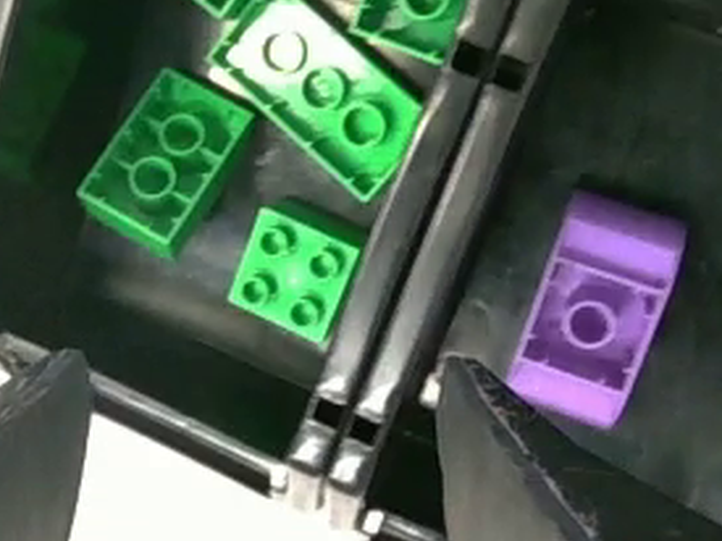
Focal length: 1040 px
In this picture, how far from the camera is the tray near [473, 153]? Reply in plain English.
223 mm from the camera.
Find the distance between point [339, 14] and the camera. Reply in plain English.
It's about 296 mm away.
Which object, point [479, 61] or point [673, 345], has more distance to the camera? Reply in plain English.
Point [673, 345] is farther.
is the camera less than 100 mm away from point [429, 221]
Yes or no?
No
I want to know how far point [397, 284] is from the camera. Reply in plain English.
Close to 235 mm.
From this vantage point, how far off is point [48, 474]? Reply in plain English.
It's about 127 mm away.
